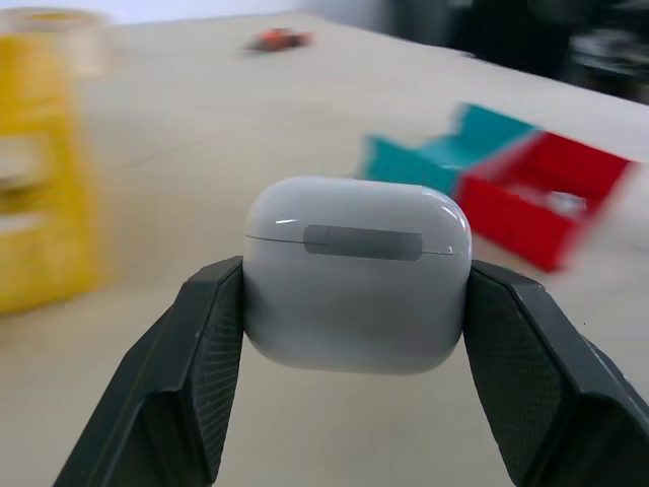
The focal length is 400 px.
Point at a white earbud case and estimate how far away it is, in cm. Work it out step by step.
Position in the image: (358, 272)
Edges: (243, 267), (465, 284)
Apparent span = √((465 − 243)² + (284 − 267)²) = 223 px
Real span ≈ 4.8 cm
Depth = focal length × real span ÷ apparent span = 400 × 4.8 ÷ 223 = 8.6 cm
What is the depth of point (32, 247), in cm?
15.7
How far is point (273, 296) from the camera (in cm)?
8.7
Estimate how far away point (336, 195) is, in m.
0.09
